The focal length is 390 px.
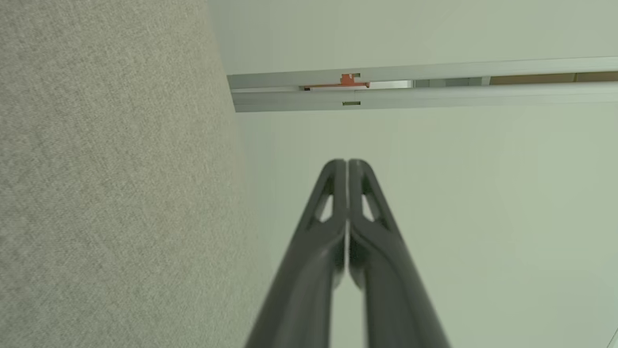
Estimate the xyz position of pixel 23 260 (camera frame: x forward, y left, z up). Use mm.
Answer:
(167, 119, -36)

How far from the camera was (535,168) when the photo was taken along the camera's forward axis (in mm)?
775

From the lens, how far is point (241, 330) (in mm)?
409

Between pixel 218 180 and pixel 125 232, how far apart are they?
5.30 inches

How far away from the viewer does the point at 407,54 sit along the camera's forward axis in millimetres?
676

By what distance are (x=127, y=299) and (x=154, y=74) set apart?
140 millimetres

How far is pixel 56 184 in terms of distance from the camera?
183 mm

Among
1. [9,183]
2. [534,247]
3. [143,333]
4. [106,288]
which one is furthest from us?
[534,247]

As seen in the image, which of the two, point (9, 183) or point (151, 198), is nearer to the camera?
point (9, 183)

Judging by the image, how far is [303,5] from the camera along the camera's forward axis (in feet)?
2.138

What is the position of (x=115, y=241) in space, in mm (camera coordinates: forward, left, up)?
(221, 106, -37)

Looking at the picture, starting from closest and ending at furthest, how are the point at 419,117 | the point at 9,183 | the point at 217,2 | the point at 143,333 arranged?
the point at 9,183 < the point at 143,333 < the point at 217,2 < the point at 419,117

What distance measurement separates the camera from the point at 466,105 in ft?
2.349

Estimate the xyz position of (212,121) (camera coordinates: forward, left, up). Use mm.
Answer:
(349, 85, 48)

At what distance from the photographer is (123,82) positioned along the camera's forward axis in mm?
226

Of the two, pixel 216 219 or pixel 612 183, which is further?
pixel 612 183

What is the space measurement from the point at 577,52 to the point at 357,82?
395 mm

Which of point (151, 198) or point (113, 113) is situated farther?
point (151, 198)

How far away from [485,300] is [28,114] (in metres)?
1.073

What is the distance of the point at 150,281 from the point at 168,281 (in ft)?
0.067

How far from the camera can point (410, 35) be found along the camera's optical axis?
656 millimetres

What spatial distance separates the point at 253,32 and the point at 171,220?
1.647 feet

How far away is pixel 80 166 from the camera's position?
19.6 centimetres
